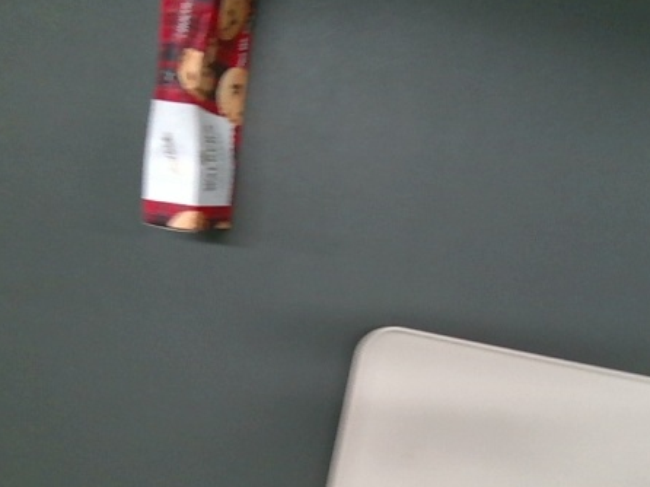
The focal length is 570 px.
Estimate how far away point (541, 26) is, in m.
0.482
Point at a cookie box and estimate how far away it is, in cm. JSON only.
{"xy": [201, 102], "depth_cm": 44.7}
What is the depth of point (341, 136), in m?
0.502
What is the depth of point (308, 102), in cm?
49.7
